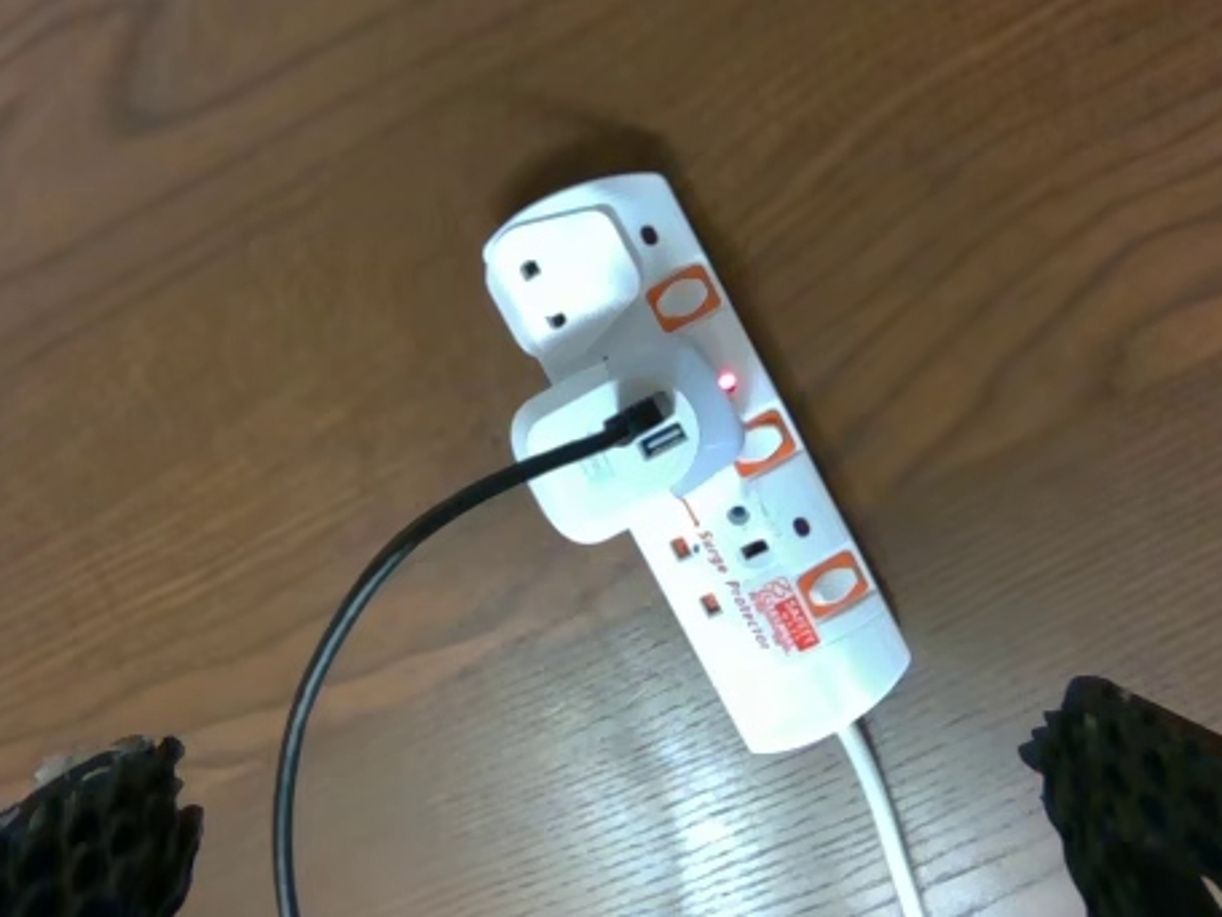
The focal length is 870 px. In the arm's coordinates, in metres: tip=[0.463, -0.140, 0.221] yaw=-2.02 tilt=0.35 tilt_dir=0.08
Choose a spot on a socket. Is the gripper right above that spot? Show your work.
Socket: at (722, 494)
Where the gripper would land: (688, 501)
Gap right in the image: about 0.009 m
Gap up in the image: about -0.001 m
Image right, in the arm's axes = (cos(yaw), sin(yaw)) = (cos(-2.02), sin(-2.02)) = (-0.434, -0.901)
Image up, in the arm's axes = (-sin(yaw), cos(yaw)) = (0.901, -0.434)
Move = gap right * image right + gap up * image up = 0.009 * (-0.434, -0.901) + (-0.001) * (0.901, -0.434) = (-0.005, -0.008) m
New position = tip + move = (0.463, -0.140) + (-0.005, -0.008) = (0.458, -0.148) m
Length of the move = sqrt((-0.005)^2 + (-0.008)^2) = 0.009 m
Lined up (within 0.02 m)? 0.009 < 0.02, so yes
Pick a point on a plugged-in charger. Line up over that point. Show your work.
Plugged-in charger: at (582, 470)
Where the gripper would land: (688, 501)
Gap right in the image: about -0.032 m
Gap up in the image: about 0.010 m
Image right, in the arm's axes = (cos(yaw), sin(yaw)) = (cos(-2.02), sin(-2.02)) = (-0.434, -0.901)
Image up, in the arm's axes = (-sin(yaw), cos(yaw)) = (0.901, -0.434)
Move = gap right * image right + gap up * image up = -0.032 * (-0.434, -0.901) + 0.010 * (0.901, -0.434) = (0.023, 0.024) m
New position = tip + move = (0.463, -0.140) + (0.023, 0.024) = (0.486, -0.116) m
Length of the move = sqrt(0.023^2 + 0.024^2) = 0.033 m
Lined up already (within 0.02 m)? 0.033 >= 0.02, so no
